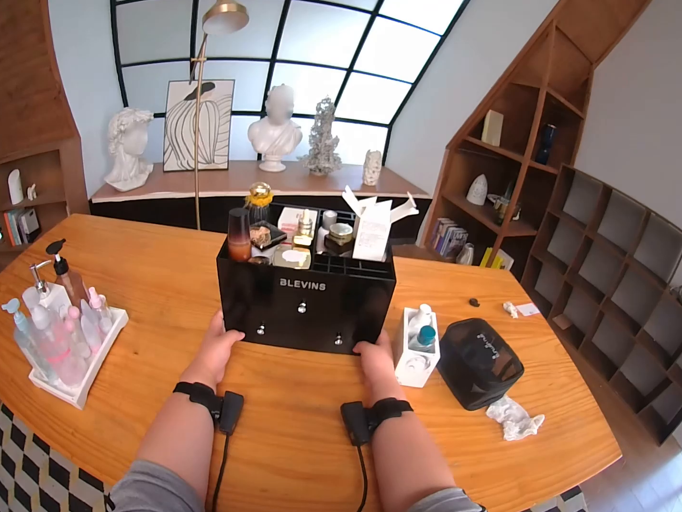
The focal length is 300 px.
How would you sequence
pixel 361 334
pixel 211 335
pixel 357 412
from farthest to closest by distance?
pixel 361 334
pixel 211 335
pixel 357 412

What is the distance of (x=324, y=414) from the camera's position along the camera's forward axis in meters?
0.43

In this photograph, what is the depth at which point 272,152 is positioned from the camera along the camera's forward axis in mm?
2201

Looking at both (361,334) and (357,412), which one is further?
(361,334)

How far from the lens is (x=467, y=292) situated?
0.81 metres

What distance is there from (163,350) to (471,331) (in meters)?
0.59

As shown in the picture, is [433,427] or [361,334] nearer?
[433,427]

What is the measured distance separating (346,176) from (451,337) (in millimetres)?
1972

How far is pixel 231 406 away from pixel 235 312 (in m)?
0.20

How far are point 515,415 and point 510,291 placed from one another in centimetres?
49.5

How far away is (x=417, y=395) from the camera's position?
1.610 ft

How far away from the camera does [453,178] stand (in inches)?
85.75

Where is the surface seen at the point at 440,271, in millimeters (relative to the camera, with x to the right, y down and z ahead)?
(307, 50, 880)

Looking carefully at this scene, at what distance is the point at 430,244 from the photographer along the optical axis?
252.6 cm

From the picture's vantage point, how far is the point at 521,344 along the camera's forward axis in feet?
2.06

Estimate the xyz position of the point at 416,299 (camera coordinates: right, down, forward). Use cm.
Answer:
(20.0, 11.5, 75.7)

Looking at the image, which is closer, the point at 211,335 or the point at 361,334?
the point at 211,335

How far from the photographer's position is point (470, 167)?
2.13 metres

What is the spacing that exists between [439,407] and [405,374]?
0.10 meters

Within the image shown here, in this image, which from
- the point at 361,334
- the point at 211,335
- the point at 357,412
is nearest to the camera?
the point at 357,412

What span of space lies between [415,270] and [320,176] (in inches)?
66.80

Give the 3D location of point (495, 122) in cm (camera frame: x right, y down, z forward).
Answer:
(109.4, -94.7, 173.0)

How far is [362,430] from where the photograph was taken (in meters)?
0.38
